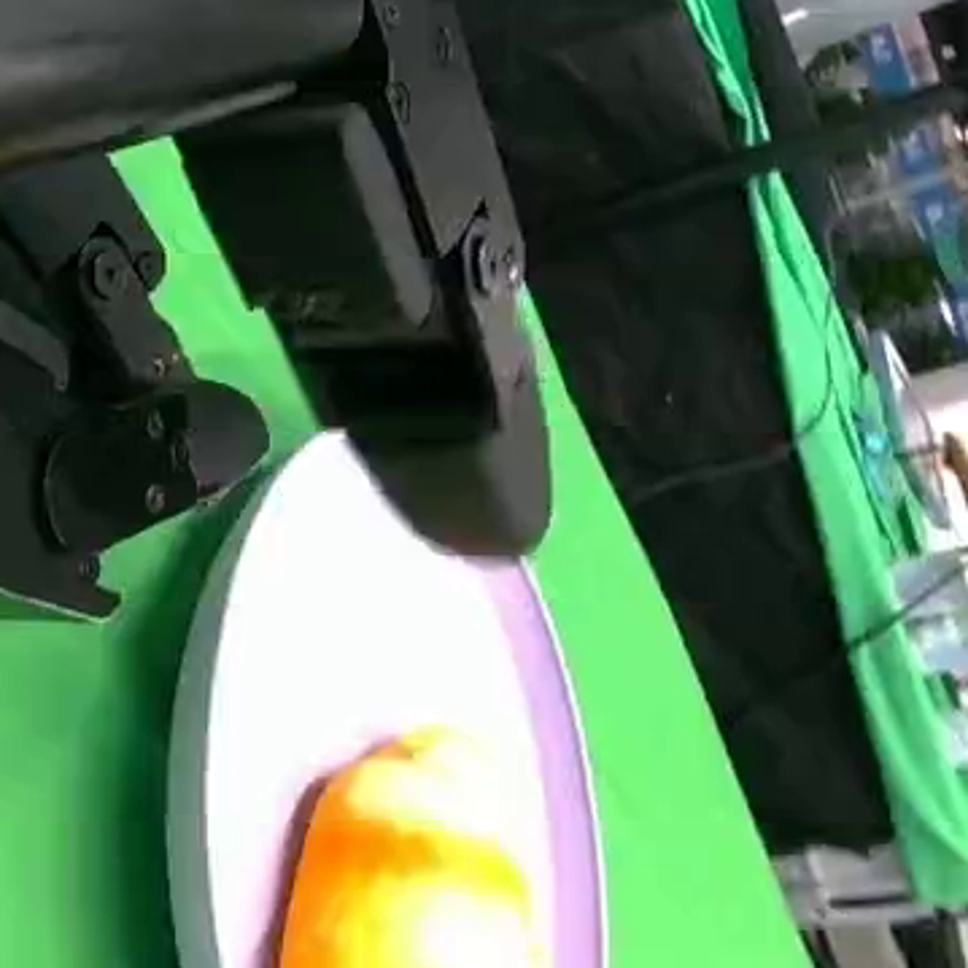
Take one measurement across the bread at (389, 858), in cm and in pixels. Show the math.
Actual size ≈ 4.8 cm
Edge pixels: (300, 858), (519, 858)
Size in pixels = 519 - 300 = 219 px
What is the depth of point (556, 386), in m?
0.532
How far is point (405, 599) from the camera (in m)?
0.307
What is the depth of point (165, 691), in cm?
21.6
